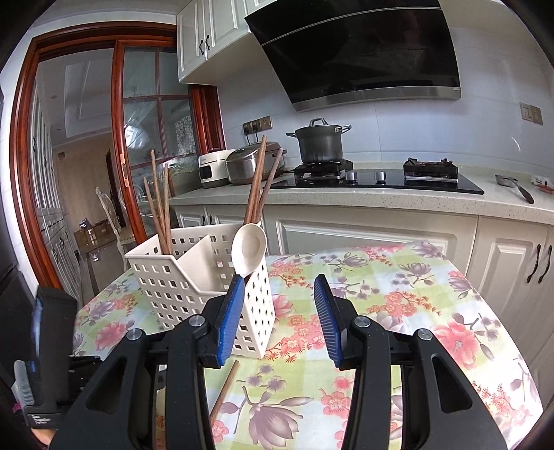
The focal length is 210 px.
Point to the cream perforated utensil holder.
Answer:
(194, 277)

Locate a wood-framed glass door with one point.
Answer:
(149,138)

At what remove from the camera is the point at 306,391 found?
0.568 ft

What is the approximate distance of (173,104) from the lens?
1310 mm

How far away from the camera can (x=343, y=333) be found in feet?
0.24

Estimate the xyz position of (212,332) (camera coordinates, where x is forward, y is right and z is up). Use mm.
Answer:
(76, -27, -41)

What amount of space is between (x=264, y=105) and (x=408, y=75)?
94.2cm

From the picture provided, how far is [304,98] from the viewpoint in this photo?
3.251 ft

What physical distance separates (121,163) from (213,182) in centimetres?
65.0

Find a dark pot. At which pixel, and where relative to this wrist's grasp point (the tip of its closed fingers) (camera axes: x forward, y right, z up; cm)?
(320,143), offset (68.2, 17.1, 38.2)

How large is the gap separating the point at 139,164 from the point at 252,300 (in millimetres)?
1446

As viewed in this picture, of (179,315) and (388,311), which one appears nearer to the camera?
(179,315)

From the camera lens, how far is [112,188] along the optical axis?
427.3 cm

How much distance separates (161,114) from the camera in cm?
124.6

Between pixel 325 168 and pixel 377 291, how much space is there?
629 mm

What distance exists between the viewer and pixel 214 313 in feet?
0.29

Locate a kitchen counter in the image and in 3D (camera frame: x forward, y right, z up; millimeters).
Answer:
(346, 197), at (581, 193, 89)

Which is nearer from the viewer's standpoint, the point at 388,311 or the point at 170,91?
the point at 388,311

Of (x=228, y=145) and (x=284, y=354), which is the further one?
(x=228, y=145)

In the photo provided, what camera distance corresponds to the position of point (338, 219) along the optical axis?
0.65 m

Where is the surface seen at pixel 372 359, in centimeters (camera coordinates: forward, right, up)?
(5.6, 3.1, -4.4)
